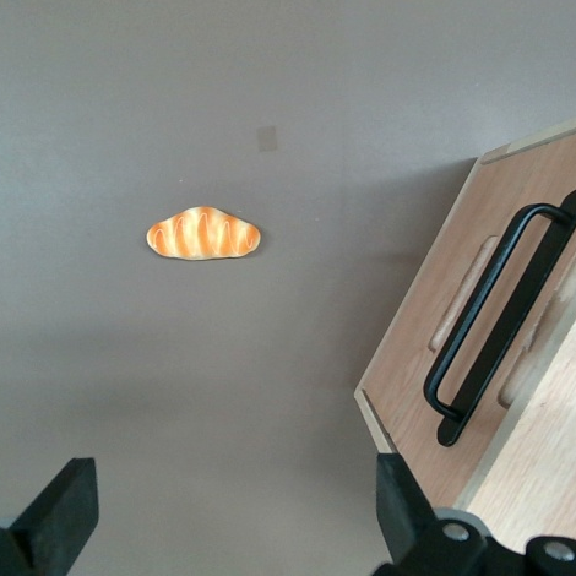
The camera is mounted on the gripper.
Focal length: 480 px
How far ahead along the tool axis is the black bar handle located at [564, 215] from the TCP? ~6.9 inches.
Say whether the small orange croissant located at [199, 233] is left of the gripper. Yep.
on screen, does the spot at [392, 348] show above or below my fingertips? Above.
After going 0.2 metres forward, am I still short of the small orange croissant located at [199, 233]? Yep.
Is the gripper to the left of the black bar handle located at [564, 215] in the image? Yep.
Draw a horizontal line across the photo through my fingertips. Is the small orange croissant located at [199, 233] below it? Nope.
